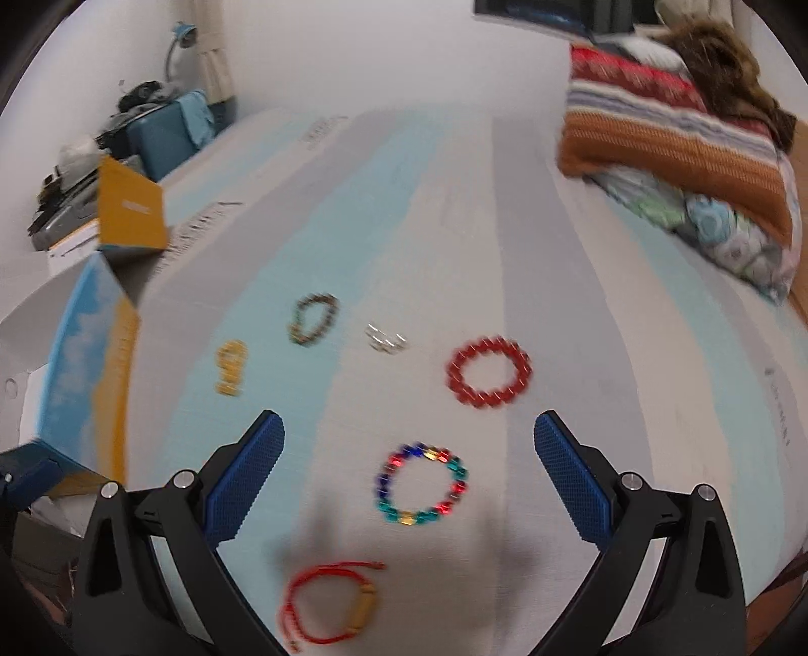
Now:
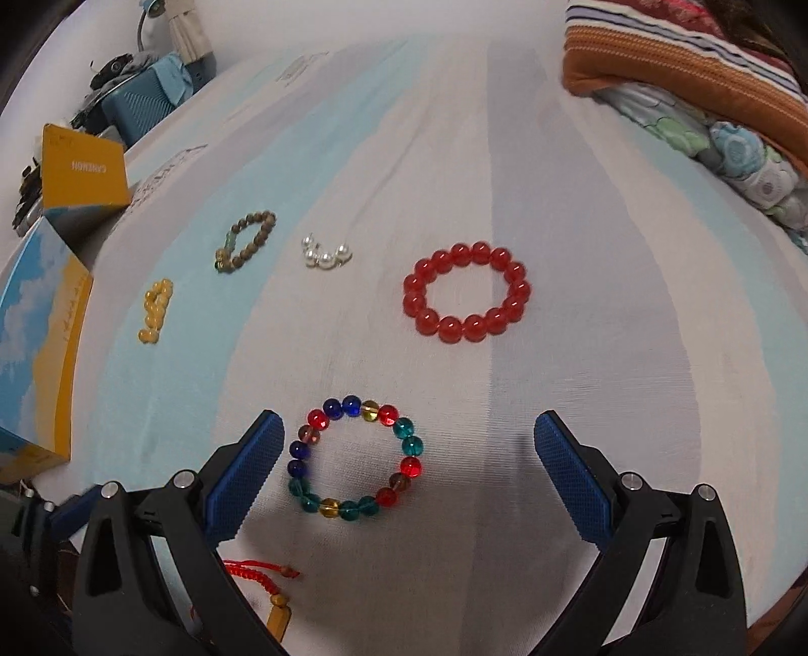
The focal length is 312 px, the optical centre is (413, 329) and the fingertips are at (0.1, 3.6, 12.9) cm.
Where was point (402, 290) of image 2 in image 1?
[445, 370]
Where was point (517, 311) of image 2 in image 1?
[523, 386]
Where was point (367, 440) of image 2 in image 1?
[430, 471]
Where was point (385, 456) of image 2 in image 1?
[443, 482]
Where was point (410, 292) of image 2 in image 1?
[451, 372]
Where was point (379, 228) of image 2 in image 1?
[423, 319]
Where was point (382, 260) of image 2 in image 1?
[429, 347]
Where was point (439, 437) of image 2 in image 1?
[477, 469]
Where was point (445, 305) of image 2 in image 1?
[475, 381]
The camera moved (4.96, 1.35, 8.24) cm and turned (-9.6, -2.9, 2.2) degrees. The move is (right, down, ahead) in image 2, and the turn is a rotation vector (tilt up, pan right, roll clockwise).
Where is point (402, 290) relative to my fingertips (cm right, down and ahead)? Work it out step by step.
Same point in image 1: (445, 370)
Lens distortion: small
Corrected for the turn = (445, 370) rotated by (9.6, 2.9, -2.2) degrees = (461, 316)
Disparity in x = 461 - 402 = 59 px
Pixels from centre = 461 - 413 = 48 px
Depth = (focal length * move right - pixels from centre * move ahead) / disparity = (312 * 4.96 - 48 * 8.24) / 59 = (1547.52 - 395.52) / 59 = 1152 / 59 = 19.5 cm
Right of the camera = (x - centre x) * depth / focal length = (402 - 413) * 19.5 / 312 = -0.7 cm
Down from the camera = (y - centre y) * depth / focal length = (290 - 329) * 19.5 / 312 = -2.4 cm
Offset = (right, down, depth) - fingertips = (-0.7, -2.4, 19.5) - (0.1, 3.6, 12.9) = (-0.8, -6.0, 6.6) cm
Between the fingers? no
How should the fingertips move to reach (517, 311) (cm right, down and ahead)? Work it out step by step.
Same point in image 1: (523, 386)
Lens distortion: too large to triangulate
Depth: about 17.3 cm
Right of the camera: about 6.0 cm
Down from the camera: about -1.1 cm
Offset = (right, down, depth) - fingertips = (6.0, -1.1, 17.3) - (0.1, 3.6, 12.9) = (5.9, -4.7, 4.4) cm
Between the fingers? no
